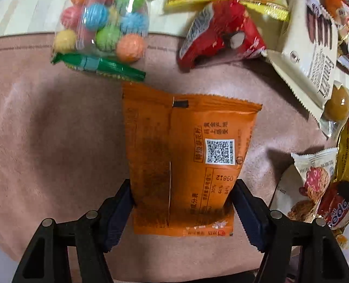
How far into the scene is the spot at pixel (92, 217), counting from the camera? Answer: It's roughly 6.8 centimeters from the lens.
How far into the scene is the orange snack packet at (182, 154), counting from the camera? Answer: It's roughly 8.3 centimeters from the lens.
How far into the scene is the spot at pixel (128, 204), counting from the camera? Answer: It's roughly 8.9 centimeters from the lens.
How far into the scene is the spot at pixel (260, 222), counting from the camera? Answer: It's roughly 6.3 centimeters from the lens.
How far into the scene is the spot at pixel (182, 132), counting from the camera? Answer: It's roughly 8.0 centimeters from the lens.
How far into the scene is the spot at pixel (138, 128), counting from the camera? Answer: It's roughly 8.1 centimeters from the lens.
